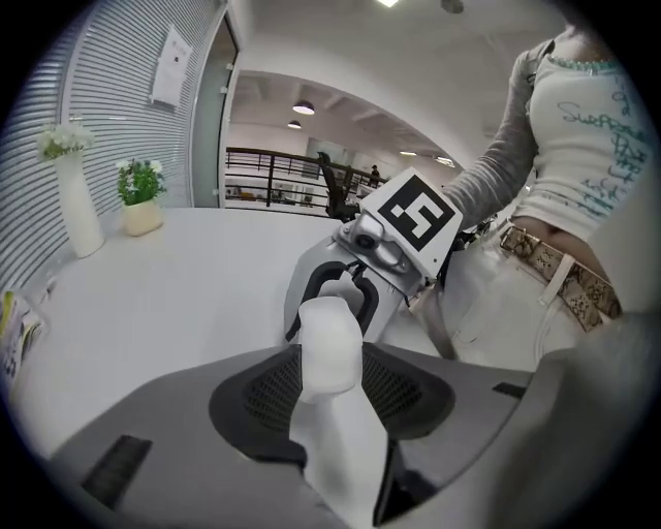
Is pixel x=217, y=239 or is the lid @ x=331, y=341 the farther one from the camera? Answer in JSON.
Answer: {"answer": "pixel x=217, y=239"}
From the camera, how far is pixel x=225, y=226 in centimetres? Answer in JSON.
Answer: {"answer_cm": 35.7}
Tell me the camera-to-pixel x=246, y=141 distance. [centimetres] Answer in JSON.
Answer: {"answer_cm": 347.6}
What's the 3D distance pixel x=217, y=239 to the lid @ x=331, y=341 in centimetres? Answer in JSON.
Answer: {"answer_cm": 35.0}
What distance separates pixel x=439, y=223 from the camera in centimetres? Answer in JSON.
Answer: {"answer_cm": 11.1}
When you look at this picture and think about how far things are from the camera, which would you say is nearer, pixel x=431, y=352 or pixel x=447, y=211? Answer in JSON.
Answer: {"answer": "pixel x=447, y=211"}
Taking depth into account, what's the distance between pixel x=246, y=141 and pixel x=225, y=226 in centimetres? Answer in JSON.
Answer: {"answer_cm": 523.9}
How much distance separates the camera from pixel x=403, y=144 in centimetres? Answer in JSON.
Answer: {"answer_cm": 430.8}
